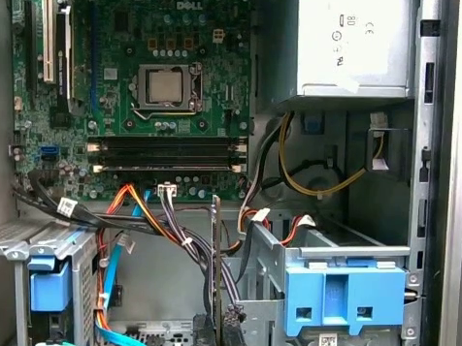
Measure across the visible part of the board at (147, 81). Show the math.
Real size ≈ 24.4 cm
Endpoints: (14, 80), (248, 82)
Apparent size = √((248 - 14)² + (82 - 80)²) = 234 px
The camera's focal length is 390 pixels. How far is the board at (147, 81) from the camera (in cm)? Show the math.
Depth = focal length × real size / apparent size = 390 × 24.4 / 234 = 40.7 cm
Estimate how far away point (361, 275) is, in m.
0.262
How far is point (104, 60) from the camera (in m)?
0.397
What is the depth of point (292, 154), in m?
0.422
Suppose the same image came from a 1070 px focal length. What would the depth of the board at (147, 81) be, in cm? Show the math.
Depth = focal length × real size / apparent size = 1070 × 24.4 / 234 = 111.6 cm
